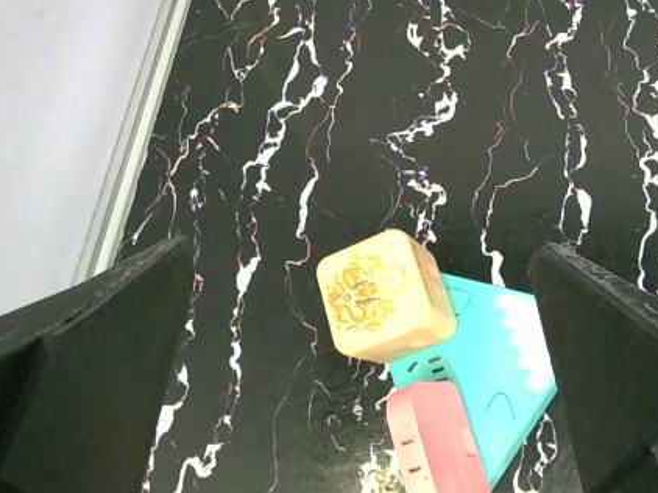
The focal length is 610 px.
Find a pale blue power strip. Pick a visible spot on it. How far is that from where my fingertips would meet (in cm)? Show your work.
Where the fingertips would meet: at (362, 254), depth ≈ 14.9 cm
Pale blue power strip: at (495, 358), depth ≈ 34.3 cm
Ahead = object depth - fingertip depth = 34.3 - 14.9 = 19.4 cm
Right of the fingertips ≈ 7.2 cm
Down from the fingertips ≈ 8.4 cm
Distance = √(ahead² + right² + down²) = √(19.4² + 7.2² + 8.4²) = 22.3 cm
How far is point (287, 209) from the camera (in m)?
0.456
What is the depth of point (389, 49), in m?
0.499
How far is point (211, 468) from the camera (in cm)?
38.8
